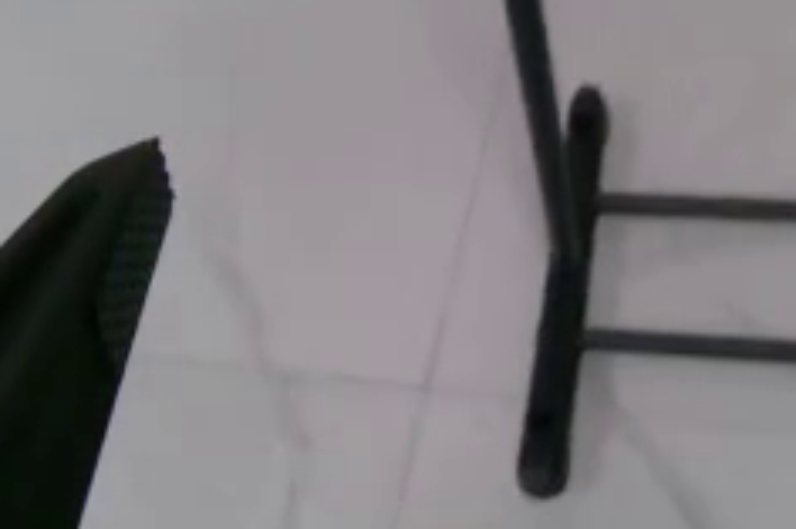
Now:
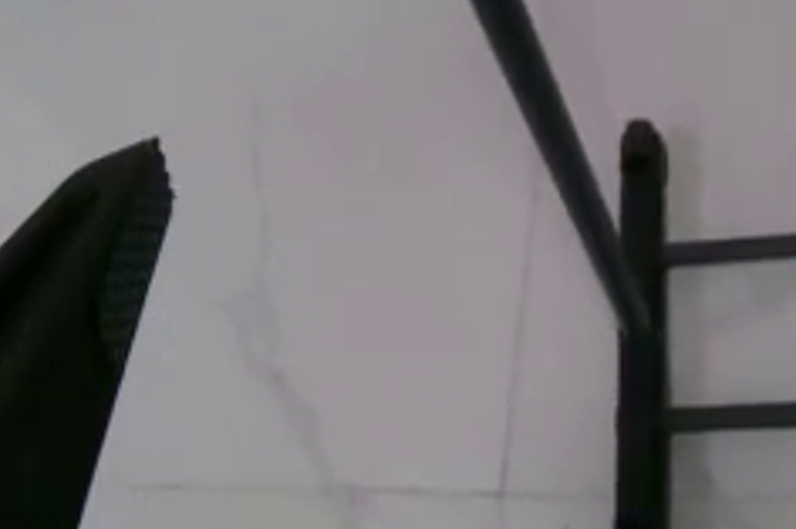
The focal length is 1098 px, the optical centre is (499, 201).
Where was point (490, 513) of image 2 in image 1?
[413, 405]
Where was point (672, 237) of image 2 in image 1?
[605, 189]
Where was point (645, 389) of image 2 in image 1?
[568, 311]
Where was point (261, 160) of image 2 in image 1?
[236, 80]
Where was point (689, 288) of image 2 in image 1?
[615, 233]
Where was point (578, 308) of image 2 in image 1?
[514, 238]
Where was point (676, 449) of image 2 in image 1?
[585, 365]
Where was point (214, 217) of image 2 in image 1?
[185, 124]
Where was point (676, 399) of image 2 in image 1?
[590, 322]
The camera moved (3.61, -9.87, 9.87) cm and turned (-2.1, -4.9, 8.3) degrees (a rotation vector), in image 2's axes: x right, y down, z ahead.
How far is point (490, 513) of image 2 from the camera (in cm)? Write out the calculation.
In image 1: (413, 405)
Lens distortion: small
Without the rotation = (413, 405) rotated by (2.1, 4.9, -8.3) degrees = (534, 367)
Parallax in y = 367 − 513 = -146 px
Pixels from centre = 367 − 201 = 166 px
Depth = (focal length × move down − pixels from centre × move ahead) ÷ parallax = (1098 × (-9.87) − 166 × 9.87) ÷ (-146) = (-10837.26 − 1638.42) ÷ (-146) = -12475.68 ÷ (-146) = 85.4 cm
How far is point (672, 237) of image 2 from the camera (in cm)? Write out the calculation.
In image 1: (605, 189)
Lens distortion: small
Without the rotation = (605, 189) rotated by (2.1, 4.9, -8.3) degrees = (695, 126)
Parallax in y = 126 − 237 = -111 px
Pixels from centre = 126 − 201 = -75 px
Depth = (focal length × move down − pixels from centre × move ahead) ÷ parallax = (1098 × (-9.87) − (-75) × 9.87) ÷ (-111) = (-10837.26 − (-740.25)) ÷ (-111) = -10097.01 ÷ (-111) = 91.0 cm
